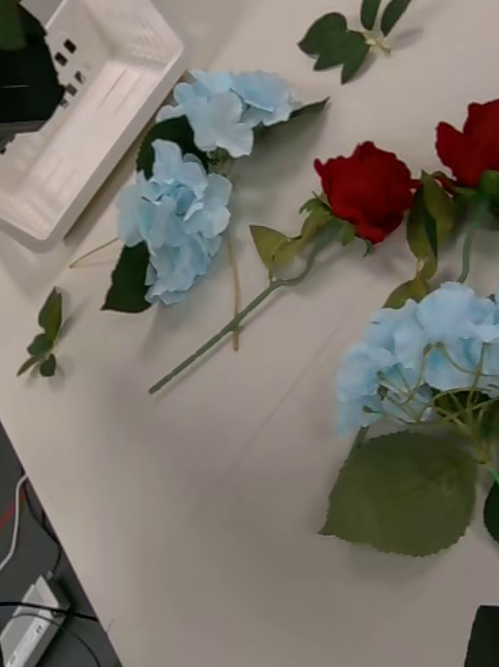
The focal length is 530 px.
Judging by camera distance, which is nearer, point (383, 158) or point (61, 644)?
point (383, 158)

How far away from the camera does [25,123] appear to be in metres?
0.301

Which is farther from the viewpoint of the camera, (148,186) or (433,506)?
(148,186)

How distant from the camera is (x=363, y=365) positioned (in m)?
0.351

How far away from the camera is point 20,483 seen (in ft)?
5.900

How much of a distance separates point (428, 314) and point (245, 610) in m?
0.256

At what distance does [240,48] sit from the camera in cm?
71.3

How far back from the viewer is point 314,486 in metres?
0.405

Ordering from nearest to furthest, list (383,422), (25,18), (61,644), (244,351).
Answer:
(25,18), (383,422), (244,351), (61,644)

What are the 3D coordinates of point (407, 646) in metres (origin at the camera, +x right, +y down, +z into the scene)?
(0.100, 0.197, 0.328)

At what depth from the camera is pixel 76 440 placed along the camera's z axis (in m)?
0.579

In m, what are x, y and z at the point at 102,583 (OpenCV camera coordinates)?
(-0.138, 0.235, 0.479)

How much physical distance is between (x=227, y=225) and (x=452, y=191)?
21.6cm

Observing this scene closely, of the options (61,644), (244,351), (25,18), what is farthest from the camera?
(61,644)

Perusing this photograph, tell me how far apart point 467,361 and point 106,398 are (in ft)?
1.271

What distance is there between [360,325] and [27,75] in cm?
29.4

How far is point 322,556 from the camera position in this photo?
38.0 cm

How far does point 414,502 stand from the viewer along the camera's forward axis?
34.2cm

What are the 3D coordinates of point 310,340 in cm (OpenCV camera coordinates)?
(5.2, 0.6, 46.3)

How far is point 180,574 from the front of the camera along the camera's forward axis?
0.438 m

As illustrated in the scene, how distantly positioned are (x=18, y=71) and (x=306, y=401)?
30.5 centimetres

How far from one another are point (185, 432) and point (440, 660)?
27.3cm
